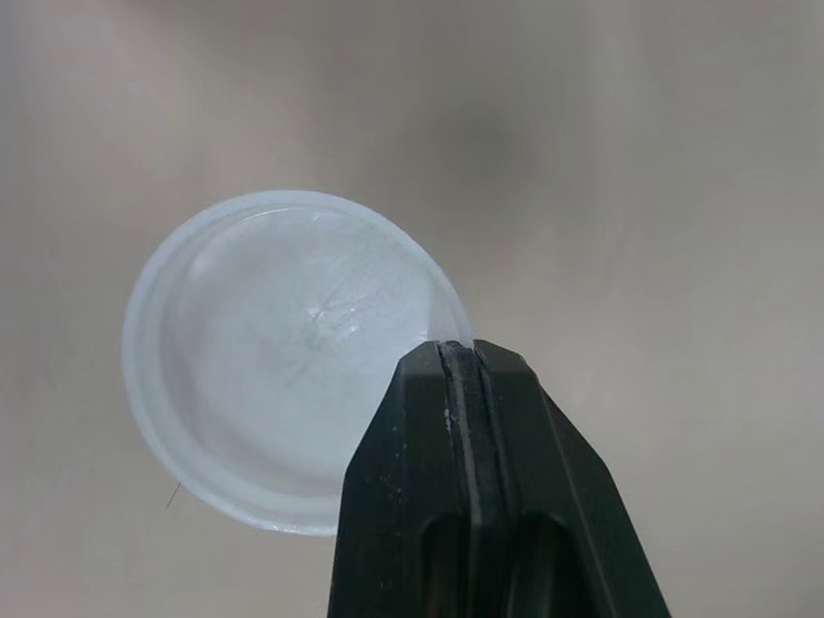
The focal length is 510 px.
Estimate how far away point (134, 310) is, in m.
0.100
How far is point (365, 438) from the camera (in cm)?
6.6
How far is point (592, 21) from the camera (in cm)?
12.0
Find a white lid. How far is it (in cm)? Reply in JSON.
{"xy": [276, 312], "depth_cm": 11.1}
